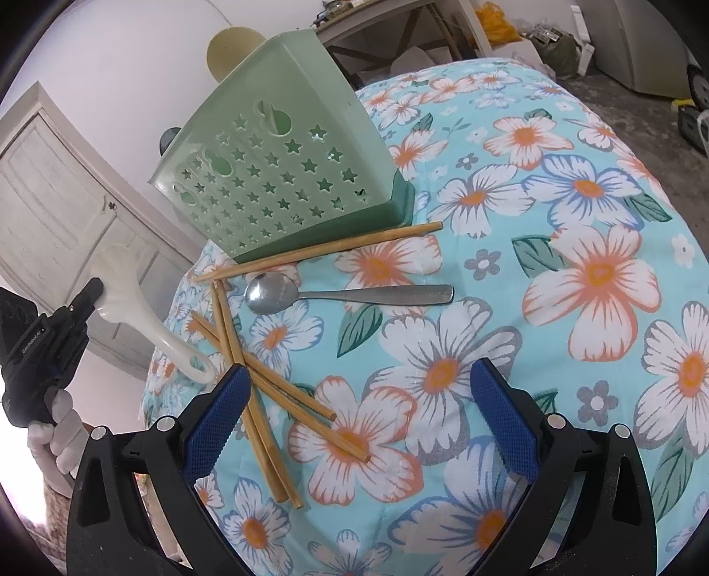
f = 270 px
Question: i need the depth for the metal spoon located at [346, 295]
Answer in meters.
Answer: 0.162 meters

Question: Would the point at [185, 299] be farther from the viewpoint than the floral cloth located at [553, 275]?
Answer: Yes

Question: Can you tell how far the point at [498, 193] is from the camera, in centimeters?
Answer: 13.9 centimeters

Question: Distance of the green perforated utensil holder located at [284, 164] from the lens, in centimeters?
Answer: 15.0 centimeters

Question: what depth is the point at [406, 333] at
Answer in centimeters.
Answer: 12.9 centimeters

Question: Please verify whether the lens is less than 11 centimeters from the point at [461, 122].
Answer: No

